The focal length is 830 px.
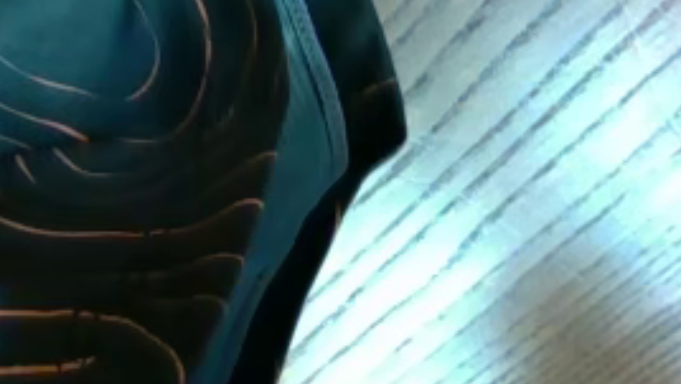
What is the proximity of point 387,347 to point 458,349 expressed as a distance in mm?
20

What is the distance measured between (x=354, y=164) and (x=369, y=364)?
0.069m

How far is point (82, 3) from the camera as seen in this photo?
189 millimetres

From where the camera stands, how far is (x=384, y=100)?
8.30 inches

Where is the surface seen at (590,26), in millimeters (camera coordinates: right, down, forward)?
(58, -40, 213)

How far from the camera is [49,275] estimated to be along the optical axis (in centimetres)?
22.2

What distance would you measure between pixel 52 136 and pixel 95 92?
0.060 ft

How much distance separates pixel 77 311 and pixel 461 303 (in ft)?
0.352

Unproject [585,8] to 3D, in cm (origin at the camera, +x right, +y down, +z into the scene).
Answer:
(5.6, -4.4, 21.1)

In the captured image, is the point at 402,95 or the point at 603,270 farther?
the point at 603,270

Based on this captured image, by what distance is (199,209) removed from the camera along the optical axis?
0.710 feet

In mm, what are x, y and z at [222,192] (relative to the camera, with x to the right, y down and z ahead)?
(-31, 0, 214)

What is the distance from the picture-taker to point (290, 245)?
21.9 centimetres

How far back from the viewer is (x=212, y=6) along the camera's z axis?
0.632 ft

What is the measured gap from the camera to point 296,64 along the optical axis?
198 mm

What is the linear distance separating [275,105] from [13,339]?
0.102 m

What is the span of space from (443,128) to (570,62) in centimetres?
3.3

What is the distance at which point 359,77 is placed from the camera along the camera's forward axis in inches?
8.10

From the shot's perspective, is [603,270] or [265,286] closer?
[265,286]

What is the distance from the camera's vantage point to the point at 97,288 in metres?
0.225

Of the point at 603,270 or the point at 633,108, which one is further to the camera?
the point at 603,270
